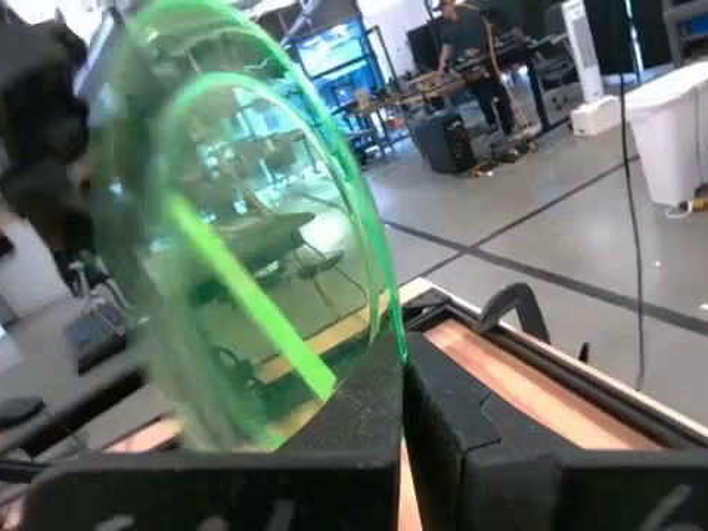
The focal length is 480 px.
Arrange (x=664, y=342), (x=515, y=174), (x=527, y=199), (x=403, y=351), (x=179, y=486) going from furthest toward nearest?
(x=515, y=174) > (x=527, y=199) > (x=664, y=342) > (x=403, y=351) > (x=179, y=486)

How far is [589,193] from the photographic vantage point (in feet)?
10.30

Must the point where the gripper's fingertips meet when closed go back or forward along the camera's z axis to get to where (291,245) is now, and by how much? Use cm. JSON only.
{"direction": "forward", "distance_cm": 4.1}

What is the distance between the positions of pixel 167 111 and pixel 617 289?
2305 mm

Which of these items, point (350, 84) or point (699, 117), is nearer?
point (699, 117)

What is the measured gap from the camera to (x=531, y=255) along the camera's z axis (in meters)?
2.71

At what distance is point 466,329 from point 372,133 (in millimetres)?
5430

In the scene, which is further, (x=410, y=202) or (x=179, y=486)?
(x=410, y=202)

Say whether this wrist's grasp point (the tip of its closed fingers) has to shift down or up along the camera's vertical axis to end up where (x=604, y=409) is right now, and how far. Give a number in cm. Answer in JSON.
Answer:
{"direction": "down", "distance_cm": 12.0}

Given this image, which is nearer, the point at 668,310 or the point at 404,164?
the point at 668,310

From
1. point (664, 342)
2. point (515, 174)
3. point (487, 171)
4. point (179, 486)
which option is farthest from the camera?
point (487, 171)

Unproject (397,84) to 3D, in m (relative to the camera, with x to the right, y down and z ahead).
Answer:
(0.493, -2.044, 5.424)

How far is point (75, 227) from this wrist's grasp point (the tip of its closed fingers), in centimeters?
27.7

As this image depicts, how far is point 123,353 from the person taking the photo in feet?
3.25

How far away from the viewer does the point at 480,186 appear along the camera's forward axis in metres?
4.17

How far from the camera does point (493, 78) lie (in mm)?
4575

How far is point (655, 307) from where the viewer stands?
188.5 centimetres

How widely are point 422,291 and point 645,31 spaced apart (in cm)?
484.6

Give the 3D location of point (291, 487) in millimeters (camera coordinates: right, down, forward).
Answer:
(-5, 16, 34)

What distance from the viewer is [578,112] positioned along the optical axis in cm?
428.3

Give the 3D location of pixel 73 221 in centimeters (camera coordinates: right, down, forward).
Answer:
(-17.8, -2.7, 30.2)

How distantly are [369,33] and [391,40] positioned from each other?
0.27 m

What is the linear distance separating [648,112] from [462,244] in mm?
1282

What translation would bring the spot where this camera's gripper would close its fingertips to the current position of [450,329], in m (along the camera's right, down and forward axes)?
(0.129, 0.074, 0.585)

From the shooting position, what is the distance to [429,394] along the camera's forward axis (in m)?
0.07

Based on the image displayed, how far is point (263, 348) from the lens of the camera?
158 millimetres

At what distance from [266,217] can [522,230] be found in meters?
3.09
